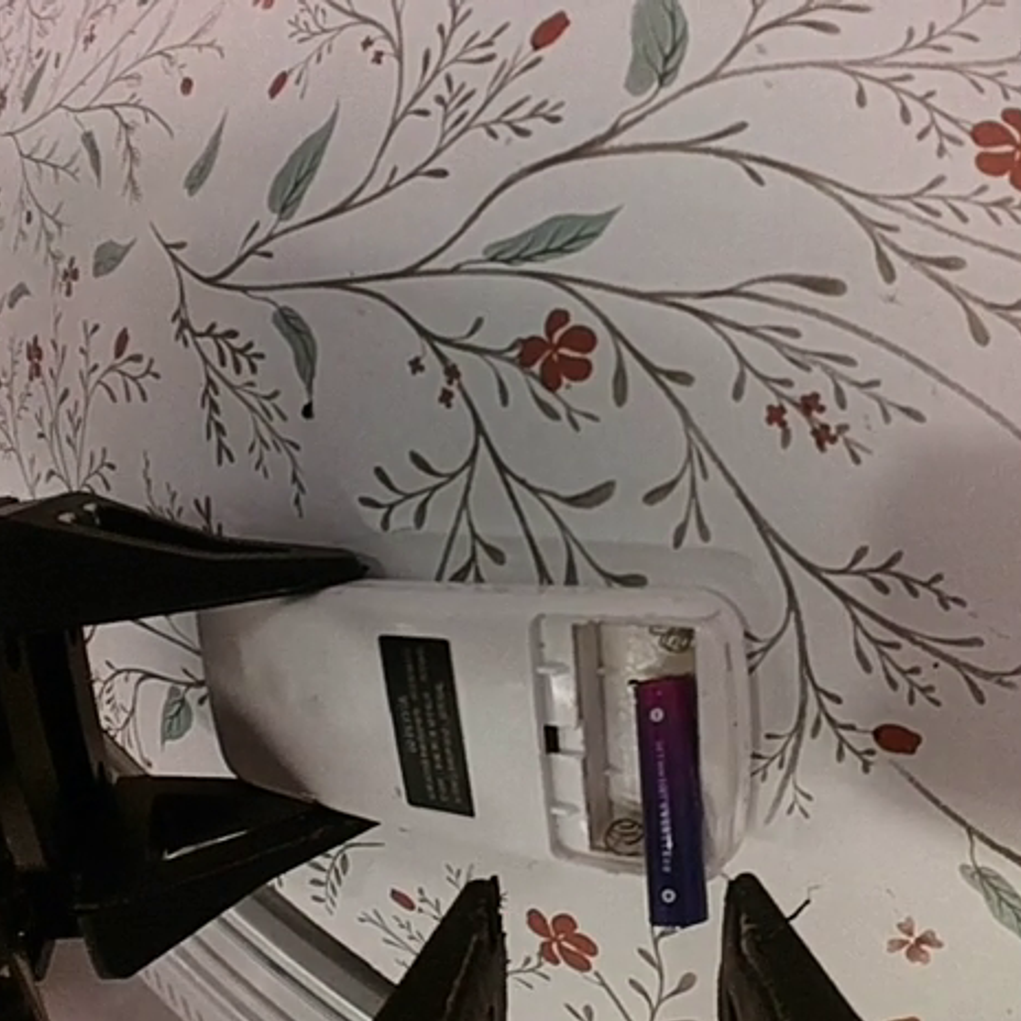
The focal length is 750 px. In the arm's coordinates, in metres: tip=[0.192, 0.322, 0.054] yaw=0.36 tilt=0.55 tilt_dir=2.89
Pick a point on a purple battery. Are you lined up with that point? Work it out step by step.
Purple battery: at (667, 703)
Going straight down, the gripper lands at: (682, 819)
Error right in the picture ≈ -0.005 m
Error up in the picture ≈ 0.019 m
Picture right, in the arm's axes = (cos(yaw), sin(yaw)) = (cos(0.36), sin(0.36)) = (0.936, 0.352)
Picture up, in the arm's axes = (-sin(yaw), cos(yaw)) = (-0.352, 0.936)
Move = error right * picture right + error up * picture up = -0.005 * (0.936, 0.352) + 0.019 * (-0.352, 0.936) = (-0.011, 0.016) m
New position = tip + move = (0.192, 0.322) + (-0.011, 0.016) = (0.181, 0.338) m
Distance to move = sqrt((-0.011)^2 + 0.016^2) = 0.019 m
Lined up (within 0.02 m)? 0.019 < 0.02, so yes
